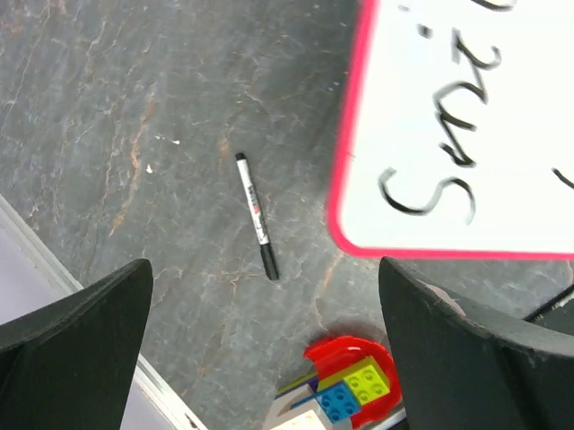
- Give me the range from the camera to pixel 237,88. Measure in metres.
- Roughly 0.407 m from the viewpoint.
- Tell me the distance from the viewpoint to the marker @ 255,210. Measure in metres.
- About 0.413 m from the camera.
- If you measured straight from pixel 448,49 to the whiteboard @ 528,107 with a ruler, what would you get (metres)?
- Estimated: 0.076 m.
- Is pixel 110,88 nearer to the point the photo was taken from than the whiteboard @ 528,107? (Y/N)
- N
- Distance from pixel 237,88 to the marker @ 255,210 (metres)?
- Looks like 0.131 m.
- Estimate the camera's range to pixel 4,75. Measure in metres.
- About 0.467 m.
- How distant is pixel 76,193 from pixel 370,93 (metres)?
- My estimate is 0.414 m.
